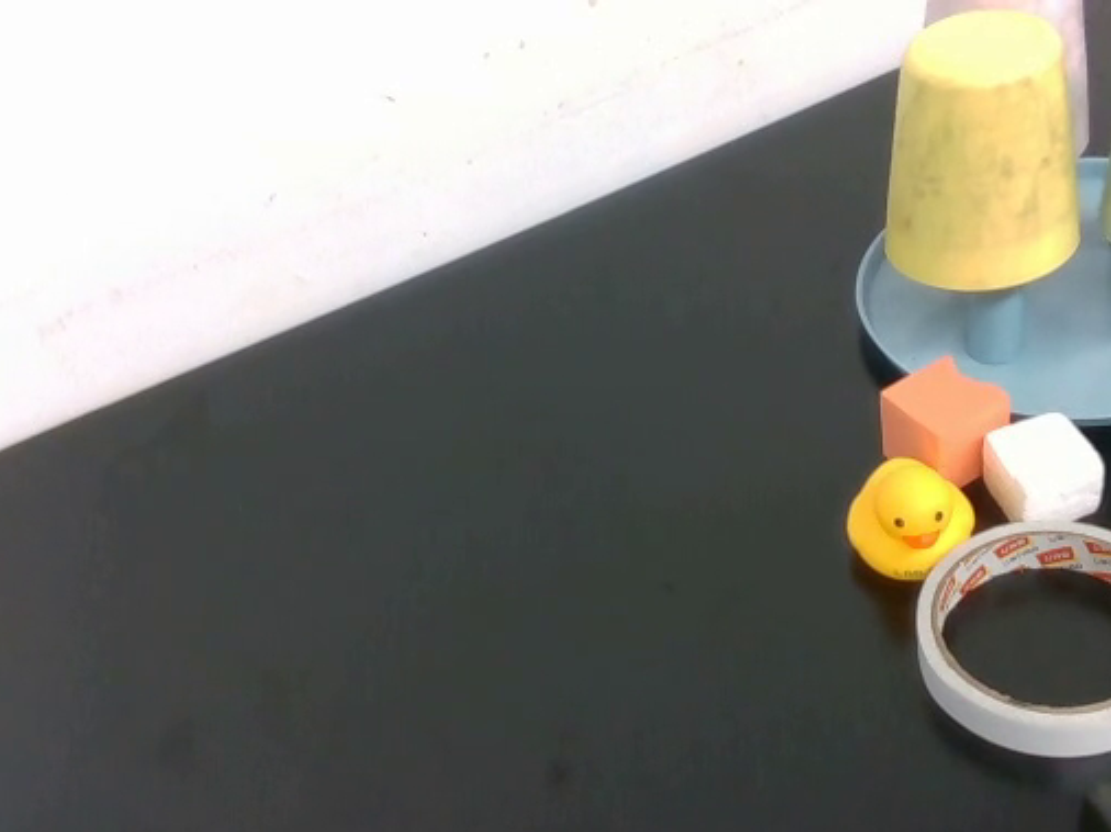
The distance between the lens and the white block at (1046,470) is 50.5 cm.
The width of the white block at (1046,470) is 4.3 cm.
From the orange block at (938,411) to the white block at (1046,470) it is 4.7 cm.
